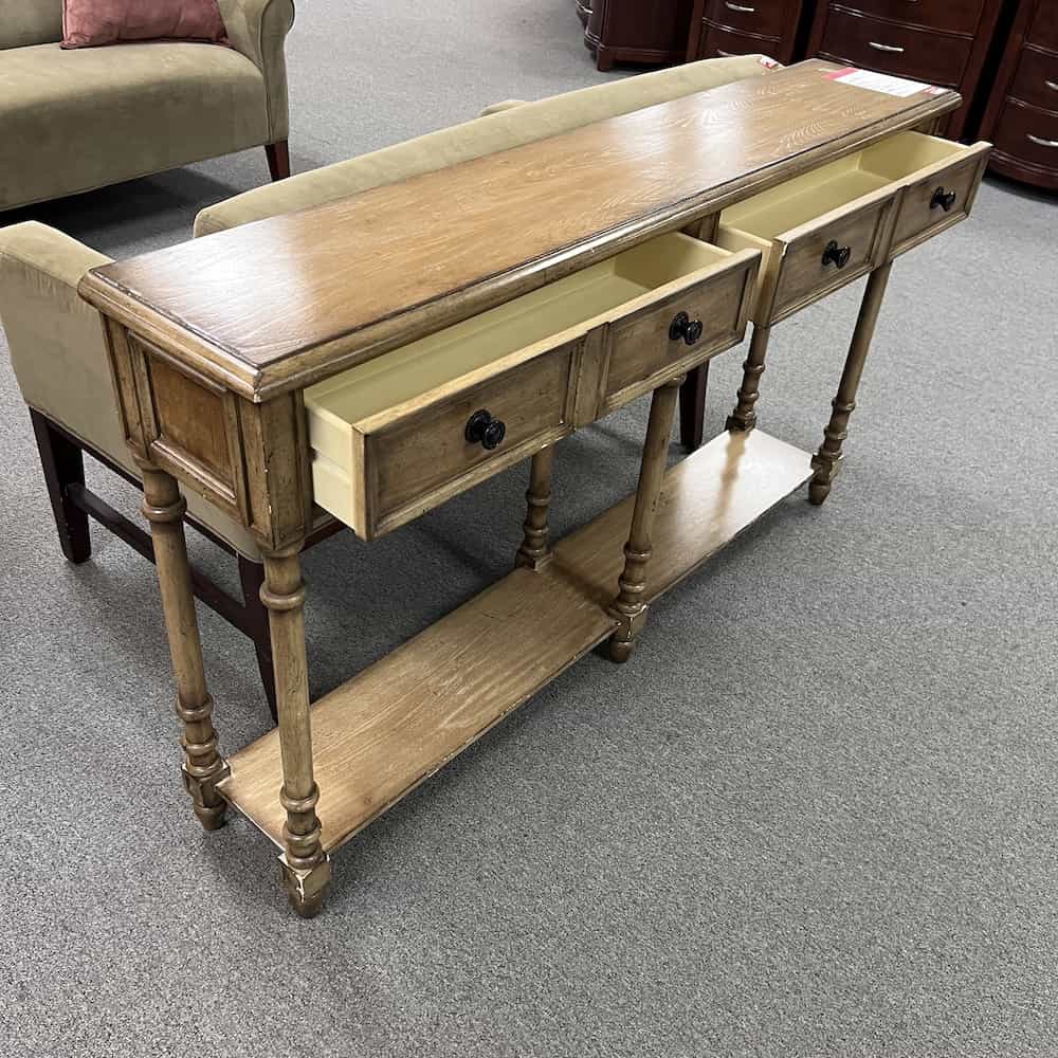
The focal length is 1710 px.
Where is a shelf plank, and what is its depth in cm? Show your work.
Position in the image: (507, 641)
Edge pixels: (253, 819), (790, 447)
Apparent size = √((790 - 253)² + (819 - 447)²) = 653 px
Actual size ≈ 111.9 cm
Depth = focal length × actual size / apparent size = 1710 × 111.9 / 653 = 293.0 cm
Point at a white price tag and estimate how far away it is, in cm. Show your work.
Position in the image: (880, 83)
Edge pixels: (825, 74), (942, 91)
Apparent size = √((942 - 825)² + (91 - 74)²) = 118 px
Actual size ≈ 22.5 cm
Depth = focal length × actual size / apparent size = 1710 × 22.5 / 118 = 326.1 cm
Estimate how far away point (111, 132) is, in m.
4.302
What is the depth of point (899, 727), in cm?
299.0
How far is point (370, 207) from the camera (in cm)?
253.6
